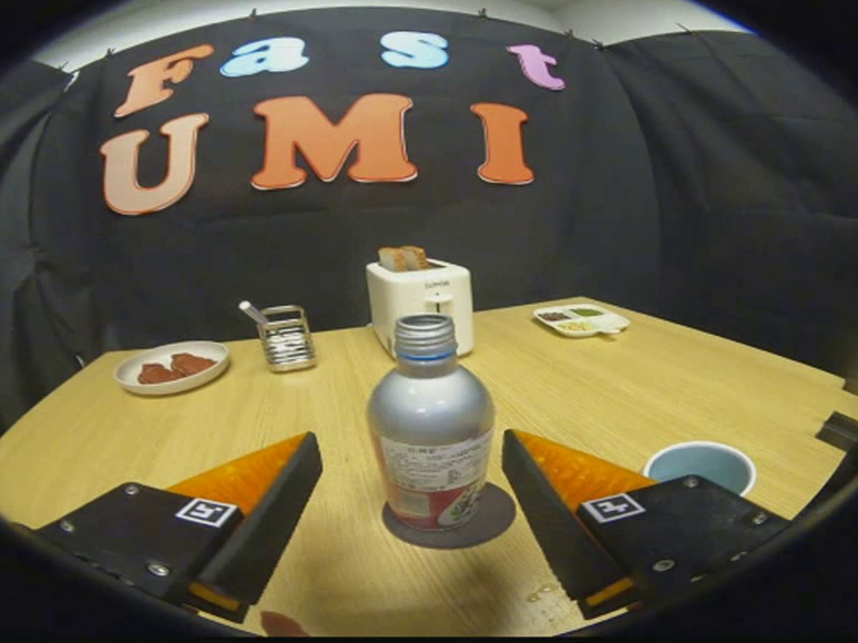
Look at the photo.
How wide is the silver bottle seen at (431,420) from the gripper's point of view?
5.9 cm
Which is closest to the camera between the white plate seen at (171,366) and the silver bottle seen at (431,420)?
The silver bottle
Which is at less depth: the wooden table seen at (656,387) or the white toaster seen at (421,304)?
The wooden table
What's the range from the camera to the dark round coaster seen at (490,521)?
18.7 cm
